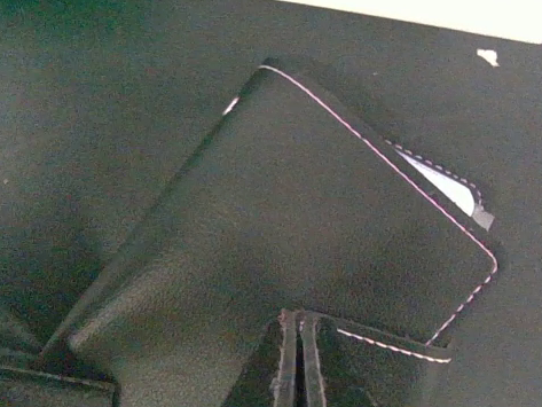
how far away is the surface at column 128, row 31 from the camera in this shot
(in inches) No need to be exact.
The surface at column 128, row 31 appears at a camera distance of 5 inches.
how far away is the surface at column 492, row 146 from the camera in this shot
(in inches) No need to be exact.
The surface at column 492, row 146 appears at a camera distance of 5 inches.
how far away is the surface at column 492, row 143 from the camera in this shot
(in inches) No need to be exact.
The surface at column 492, row 143 appears at a camera distance of 5 inches.
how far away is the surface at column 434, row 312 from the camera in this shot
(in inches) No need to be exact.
The surface at column 434, row 312 appears at a camera distance of 4 inches.
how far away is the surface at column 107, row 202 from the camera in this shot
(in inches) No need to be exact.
The surface at column 107, row 202 appears at a camera distance of 5 inches.
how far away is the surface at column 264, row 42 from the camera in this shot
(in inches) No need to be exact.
The surface at column 264, row 42 appears at a camera distance of 5 inches.
